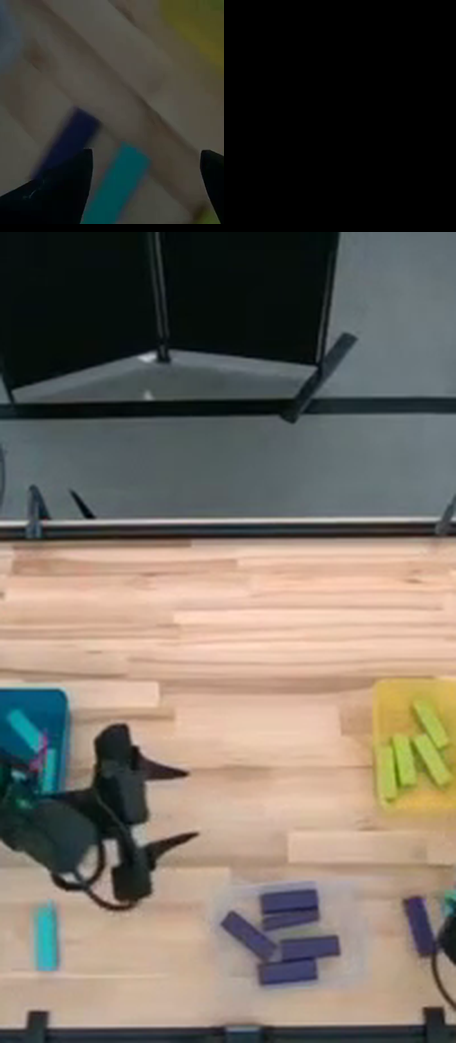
**The cyan block located at column 116, row 188 — how much sideways and how much up or down to line up in cm?**
2.0 left, 6.3 down

**left shift needed to align gripper with the purple block located at column 70, row 141?**
Yes

**In gripper-forward terms, how far away is the purple block located at column 70, row 141 from the tips in cm? Number only.**
7.8

**How far must I push the gripper forward so the fingertips line up with the cyan block located at column 116, row 188 in cm? Number only.**
5.4

